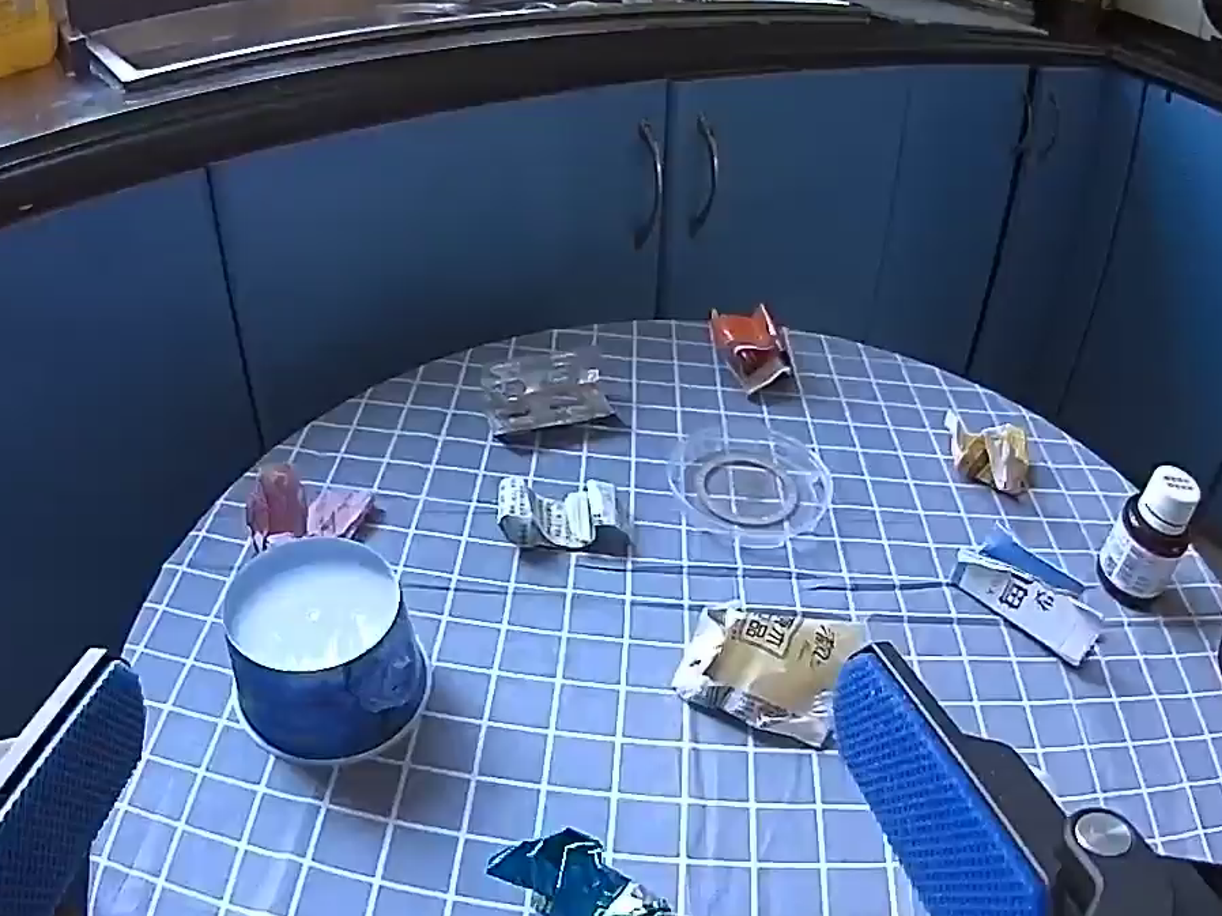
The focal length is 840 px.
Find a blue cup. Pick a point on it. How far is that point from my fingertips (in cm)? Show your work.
Where the fingertips would meet: at (485, 652), depth ≈ 13.1 cm
Blue cup: at (320, 640), depth ≈ 29.6 cm
Ahead = object depth - fingertip depth = 29.6 - 13.1 = 16.5 cm
Right of the fingertips ≈ -6.0 cm
Down from the fingertips ≈ 4.1 cm
Straight-line distance = √(ahead² + right² + down²) = √(16.5² + (-6.0)² + 4.1²) = 18.0 cm
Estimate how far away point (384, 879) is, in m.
0.266
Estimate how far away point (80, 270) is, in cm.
46.1
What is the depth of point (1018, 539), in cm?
38.8
